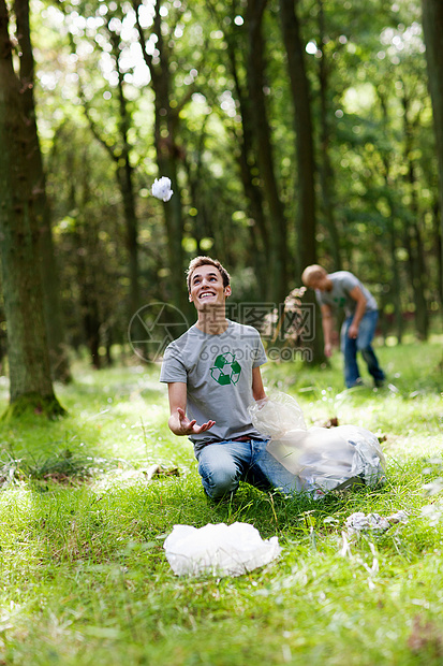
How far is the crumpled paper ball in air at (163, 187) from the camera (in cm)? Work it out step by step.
Opposite edges: (163, 176), (163, 201)
Physical size ≈ 18.1 cm
Size in pixels = 201 - 176 = 25 px
Focal length ≈ 550 px
Distance = focal length * physical size / size in pixels = 550 * 18.1 / 25 = 398.2 cm
